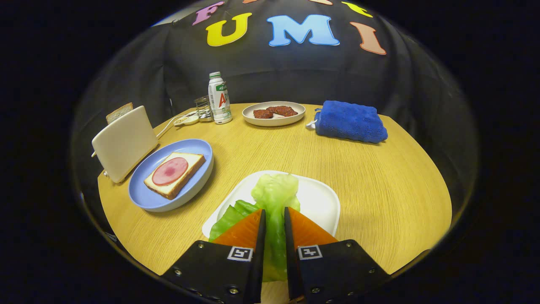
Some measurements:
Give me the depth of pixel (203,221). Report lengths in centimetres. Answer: The camera is 16.1cm from pixel (203,221).
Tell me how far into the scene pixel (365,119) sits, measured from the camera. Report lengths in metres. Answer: Roughly 0.271m.
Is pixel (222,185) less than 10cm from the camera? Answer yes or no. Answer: No
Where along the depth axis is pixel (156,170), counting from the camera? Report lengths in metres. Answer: 0.221m.
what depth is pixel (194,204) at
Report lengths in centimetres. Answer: Maybe 18.4cm.
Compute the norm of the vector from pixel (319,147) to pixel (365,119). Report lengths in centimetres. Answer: Estimated: 14.7cm.
